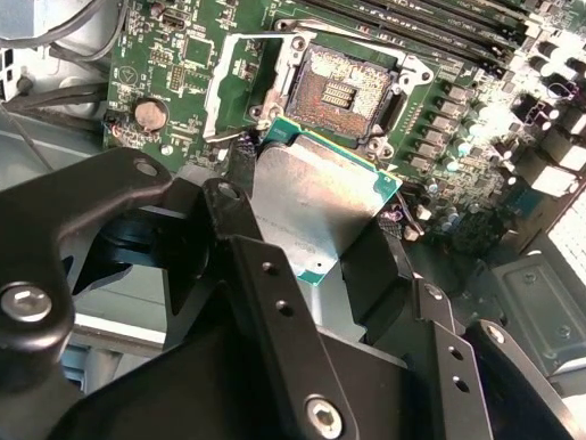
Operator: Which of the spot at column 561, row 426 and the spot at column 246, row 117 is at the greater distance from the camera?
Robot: the spot at column 246, row 117
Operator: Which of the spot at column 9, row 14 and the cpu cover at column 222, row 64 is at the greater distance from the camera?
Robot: the cpu cover at column 222, row 64
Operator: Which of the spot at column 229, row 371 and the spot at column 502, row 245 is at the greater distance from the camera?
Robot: the spot at column 502, row 245
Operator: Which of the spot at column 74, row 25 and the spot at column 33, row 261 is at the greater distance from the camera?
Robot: the spot at column 74, row 25
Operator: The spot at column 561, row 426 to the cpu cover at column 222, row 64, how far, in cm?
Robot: 25.4 cm
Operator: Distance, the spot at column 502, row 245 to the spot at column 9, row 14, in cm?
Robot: 33.3 cm
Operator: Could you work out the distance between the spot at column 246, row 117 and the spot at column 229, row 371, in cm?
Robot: 24.7 cm
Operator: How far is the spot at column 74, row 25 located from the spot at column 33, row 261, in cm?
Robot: 18.5 cm
